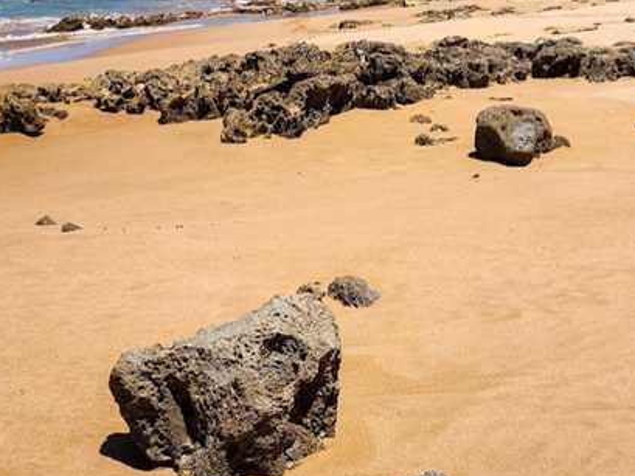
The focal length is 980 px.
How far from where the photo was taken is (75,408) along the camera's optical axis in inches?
215

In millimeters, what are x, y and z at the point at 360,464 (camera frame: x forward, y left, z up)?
(4710, -211, -1080)

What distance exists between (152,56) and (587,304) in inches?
615

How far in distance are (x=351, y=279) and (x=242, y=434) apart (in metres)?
2.56

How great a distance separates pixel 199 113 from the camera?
13804mm

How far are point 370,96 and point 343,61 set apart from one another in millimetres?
1190

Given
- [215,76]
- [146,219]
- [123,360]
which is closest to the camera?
[123,360]

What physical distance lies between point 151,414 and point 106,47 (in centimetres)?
1945

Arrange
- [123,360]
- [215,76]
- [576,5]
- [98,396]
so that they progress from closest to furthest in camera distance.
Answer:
[123,360] < [98,396] < [215,76] < [576,5]

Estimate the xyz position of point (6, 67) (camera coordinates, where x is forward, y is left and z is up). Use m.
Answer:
(19.89, 6.18, 3.42)

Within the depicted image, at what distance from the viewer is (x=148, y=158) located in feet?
39.3

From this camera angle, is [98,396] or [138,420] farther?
[98,396]

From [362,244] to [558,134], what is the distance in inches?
171

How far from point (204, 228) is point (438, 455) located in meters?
4.50

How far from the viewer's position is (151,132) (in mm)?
13361

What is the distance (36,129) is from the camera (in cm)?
1360

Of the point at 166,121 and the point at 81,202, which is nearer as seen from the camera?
the point at 81,202

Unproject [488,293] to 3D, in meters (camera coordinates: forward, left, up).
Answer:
(6.83, -1.20, -0.39)

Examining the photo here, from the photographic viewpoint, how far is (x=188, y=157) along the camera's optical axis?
39.1 feet

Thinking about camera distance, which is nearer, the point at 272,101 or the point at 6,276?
the point at 6,276

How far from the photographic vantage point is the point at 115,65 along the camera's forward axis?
761 inches

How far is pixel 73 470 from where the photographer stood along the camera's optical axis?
4.82 meters

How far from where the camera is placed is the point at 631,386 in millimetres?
5282
